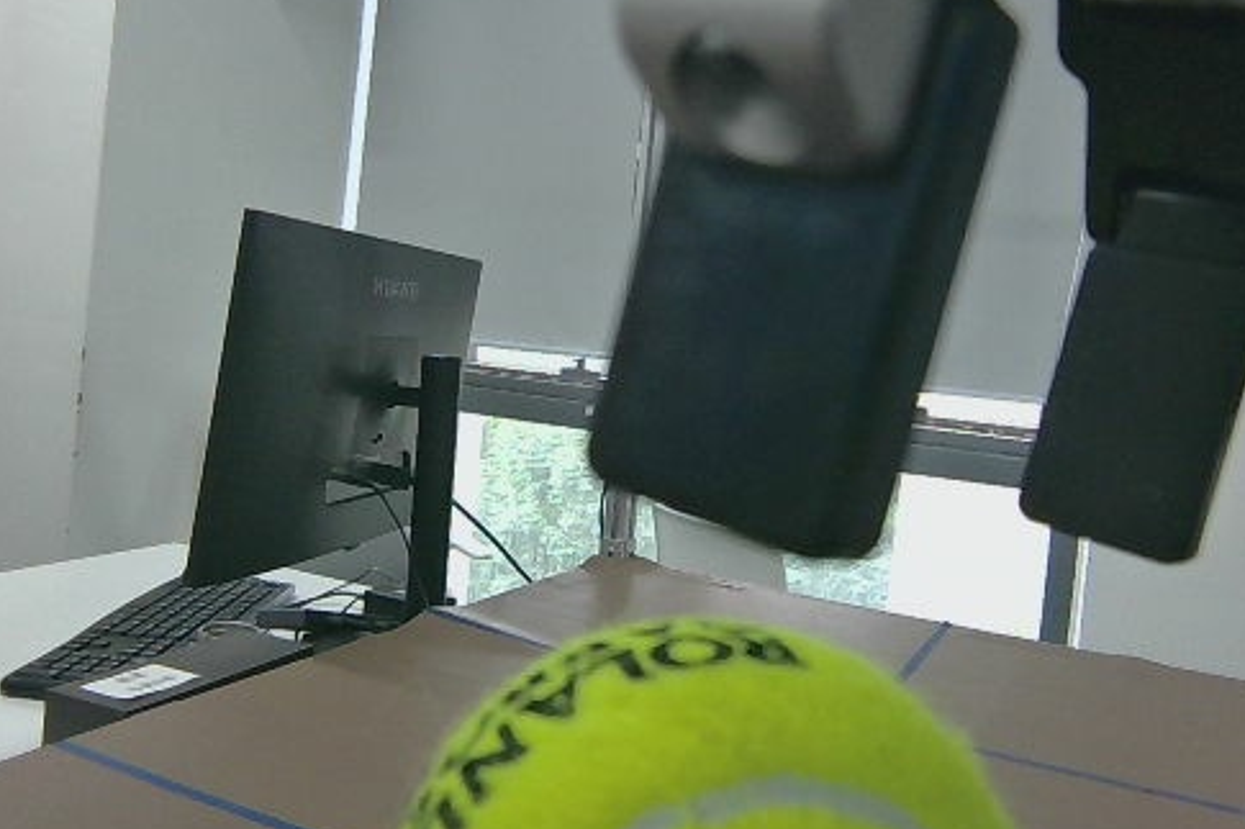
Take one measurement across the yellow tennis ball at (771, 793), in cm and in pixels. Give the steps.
Physical size ≈ 5.3 cm
Endpoints: (419, 793), (992, 793)
Apparent size = 992 - 419 = 573 px
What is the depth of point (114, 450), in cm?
231.6
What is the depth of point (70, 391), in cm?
224.1
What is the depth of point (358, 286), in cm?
115.1
